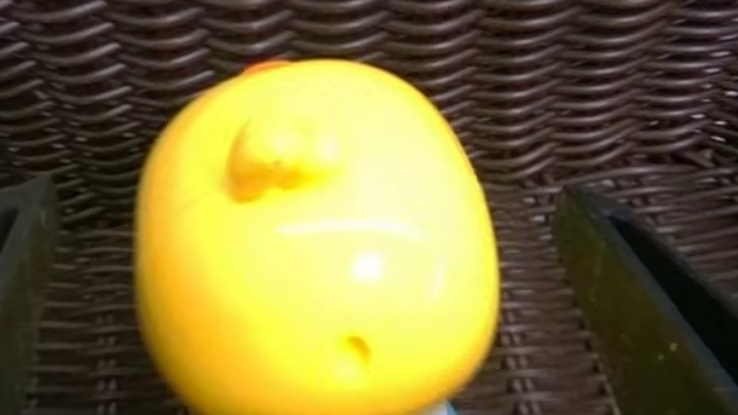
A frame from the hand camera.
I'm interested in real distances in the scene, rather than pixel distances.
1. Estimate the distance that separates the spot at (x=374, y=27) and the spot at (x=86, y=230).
Somewhere around 4.0 inches.
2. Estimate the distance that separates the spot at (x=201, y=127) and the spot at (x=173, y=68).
Somewhere around 3.2 inches.
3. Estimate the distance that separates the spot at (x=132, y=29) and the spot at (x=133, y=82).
Somewhere around 0.6 inches.
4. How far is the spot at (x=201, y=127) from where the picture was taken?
3.9 inches, roughly.
